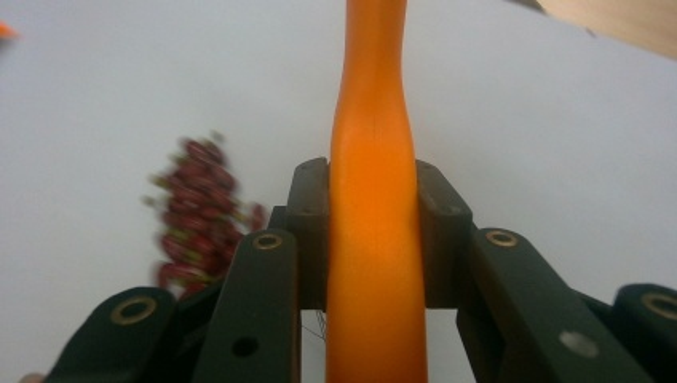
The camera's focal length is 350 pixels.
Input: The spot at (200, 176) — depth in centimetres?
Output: 18.0
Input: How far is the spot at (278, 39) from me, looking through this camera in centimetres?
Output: 22.1
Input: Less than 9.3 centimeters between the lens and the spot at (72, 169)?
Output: No
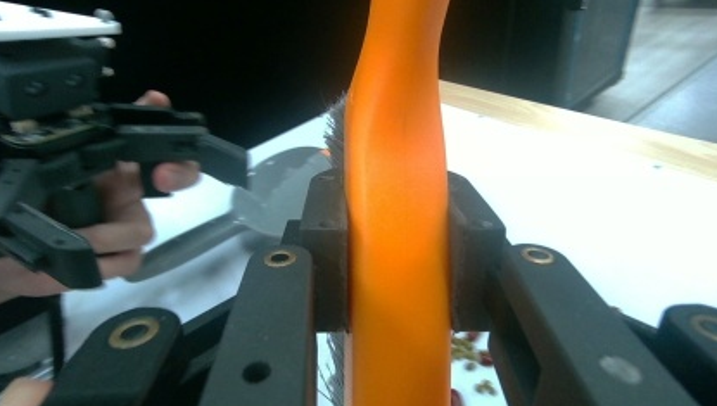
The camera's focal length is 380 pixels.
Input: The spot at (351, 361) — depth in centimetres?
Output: 8.4
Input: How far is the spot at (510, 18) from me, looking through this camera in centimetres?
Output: 127.9
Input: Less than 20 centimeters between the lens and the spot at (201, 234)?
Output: No
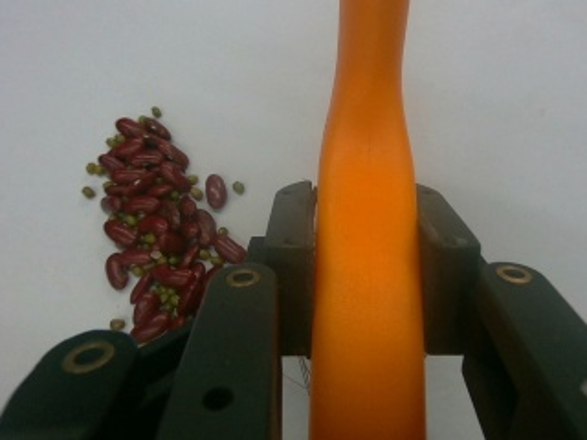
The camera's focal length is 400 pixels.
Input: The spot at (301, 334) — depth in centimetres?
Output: 7.5
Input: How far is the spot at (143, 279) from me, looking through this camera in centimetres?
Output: 16.5
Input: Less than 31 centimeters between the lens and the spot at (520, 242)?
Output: Yes
